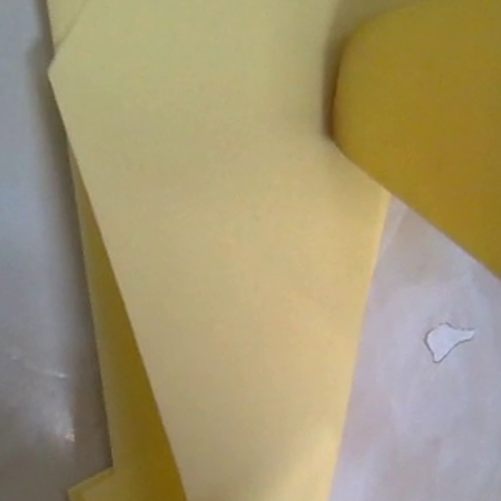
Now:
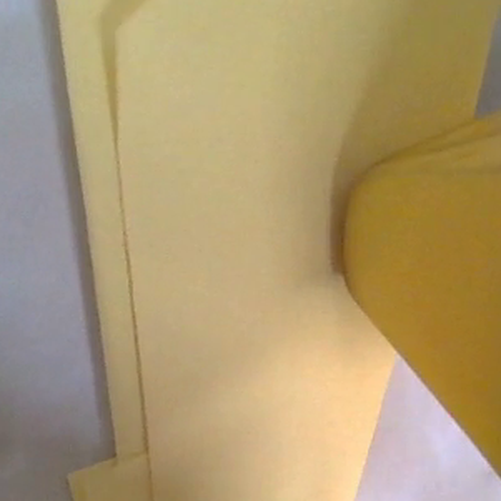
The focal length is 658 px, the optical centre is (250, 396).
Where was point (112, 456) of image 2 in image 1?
moved
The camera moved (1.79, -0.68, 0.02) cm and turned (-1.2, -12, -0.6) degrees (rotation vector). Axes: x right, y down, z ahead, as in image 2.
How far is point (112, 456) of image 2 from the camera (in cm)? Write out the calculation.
Same point in image 1: it moved, so can't triangulate
Estimated depth ≈ 7.5 cm
